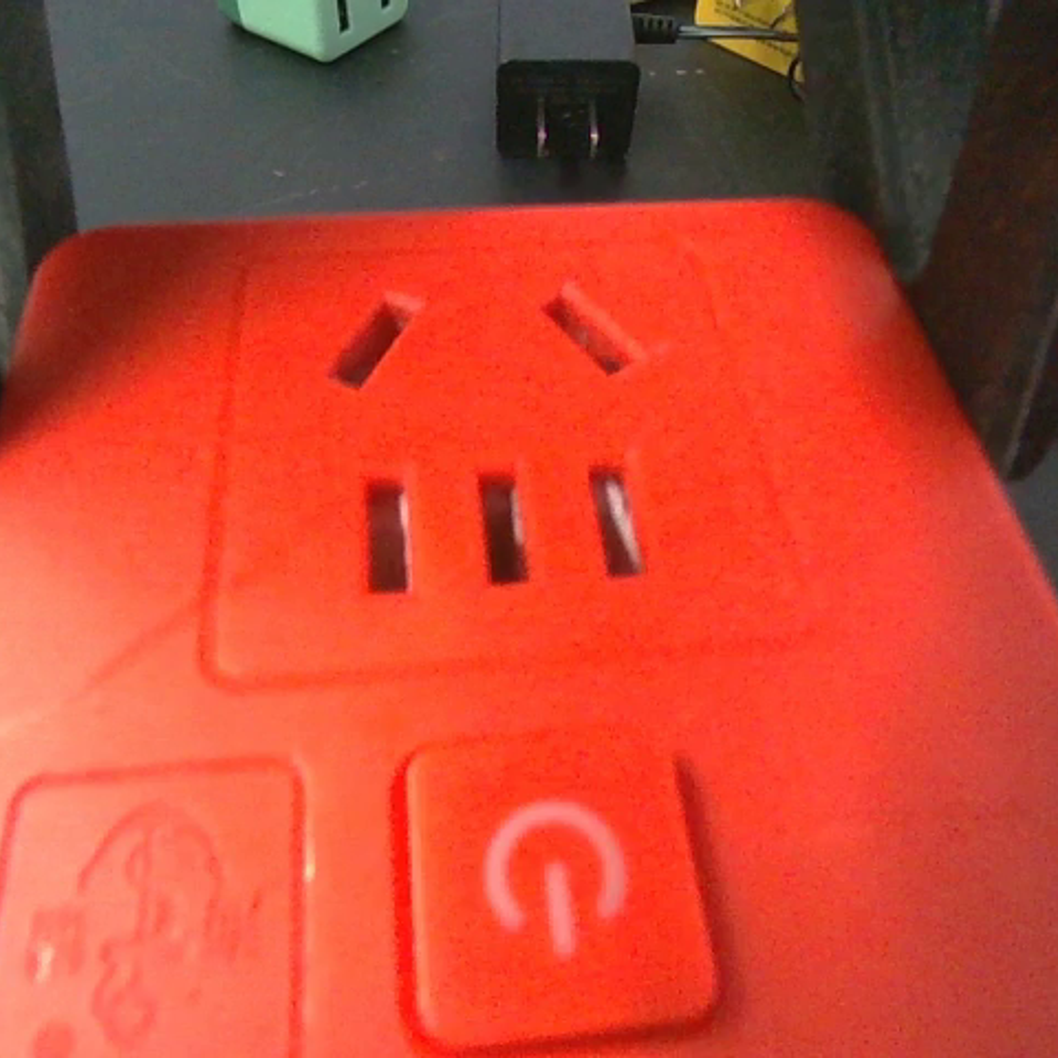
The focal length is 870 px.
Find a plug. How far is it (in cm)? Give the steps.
Pixel: (567, 67)
Edge pixels: (497, 80), (638, 80)
Size in pixels = 638 - 497 = 141 px
Actual size ≈ 3.4 cm
Distance from the camera = focal length * actual size / size in pixels = 870 * 3.4 / 141 = 21.0 cm
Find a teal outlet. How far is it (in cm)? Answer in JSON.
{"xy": [316, 34], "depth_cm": 24.1}
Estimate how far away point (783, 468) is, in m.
0.048
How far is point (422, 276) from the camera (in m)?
0.056
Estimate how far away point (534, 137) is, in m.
0.221
